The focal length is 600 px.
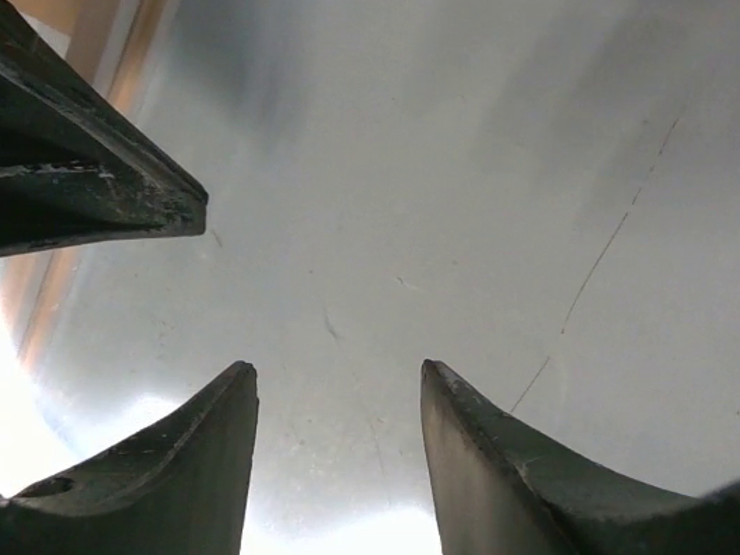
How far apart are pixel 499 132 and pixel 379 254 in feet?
0.172

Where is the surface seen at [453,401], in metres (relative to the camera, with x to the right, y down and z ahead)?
(0.015, 0.023, 0.112)

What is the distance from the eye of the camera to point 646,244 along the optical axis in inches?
6.32

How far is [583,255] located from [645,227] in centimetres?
1.7

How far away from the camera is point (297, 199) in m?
0.201

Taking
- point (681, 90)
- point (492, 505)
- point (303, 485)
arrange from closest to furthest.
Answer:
point (492, 505)
point (681, 90)
point (303, 485)

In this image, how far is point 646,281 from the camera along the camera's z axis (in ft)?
0.534

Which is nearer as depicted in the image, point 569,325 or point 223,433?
point 223,433

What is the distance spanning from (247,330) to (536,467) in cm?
15.9

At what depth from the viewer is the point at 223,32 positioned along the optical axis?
0.196 metres

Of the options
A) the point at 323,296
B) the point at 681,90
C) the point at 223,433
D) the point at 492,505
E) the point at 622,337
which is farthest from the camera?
the point at 323,296

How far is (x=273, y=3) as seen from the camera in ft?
0.611

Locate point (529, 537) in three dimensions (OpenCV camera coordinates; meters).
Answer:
(0.017, 0.028, 0.064)

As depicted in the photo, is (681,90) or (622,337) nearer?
(681,90)

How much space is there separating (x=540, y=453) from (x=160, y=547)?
2.10 inches

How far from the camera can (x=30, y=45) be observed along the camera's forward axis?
15.5cm

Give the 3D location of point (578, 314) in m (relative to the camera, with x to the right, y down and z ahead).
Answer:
(0.059, 0.011, 0.173)

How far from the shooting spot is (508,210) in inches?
6.83

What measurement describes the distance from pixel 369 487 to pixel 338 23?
158 millimetres

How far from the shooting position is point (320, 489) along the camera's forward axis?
0.757 feet

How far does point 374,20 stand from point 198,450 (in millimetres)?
135

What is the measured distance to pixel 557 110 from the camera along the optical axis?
0.161 m
